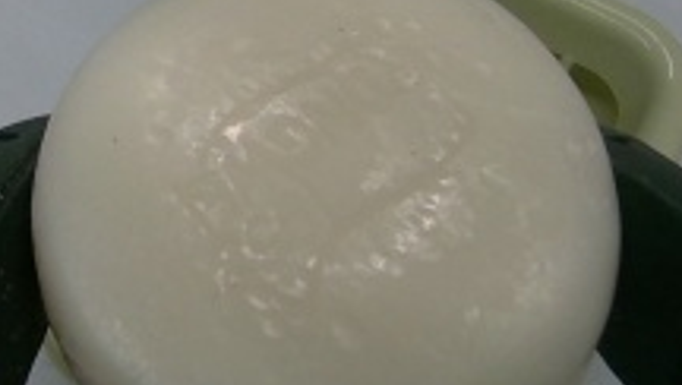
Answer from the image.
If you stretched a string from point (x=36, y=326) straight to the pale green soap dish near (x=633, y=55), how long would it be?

Best guess: 12.4 centimeters.

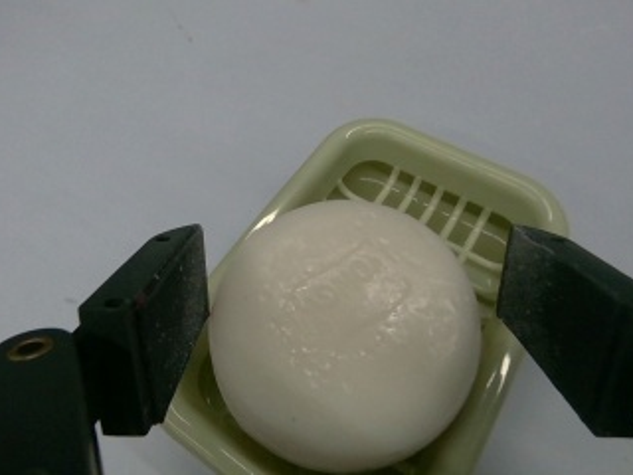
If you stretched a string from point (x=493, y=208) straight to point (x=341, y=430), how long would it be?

Best guess: 9.3 centimeters.

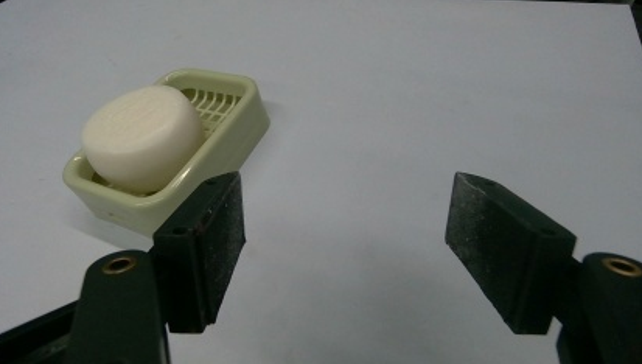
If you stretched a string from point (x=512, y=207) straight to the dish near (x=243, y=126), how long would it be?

Best guess: 17.8 centimeters.

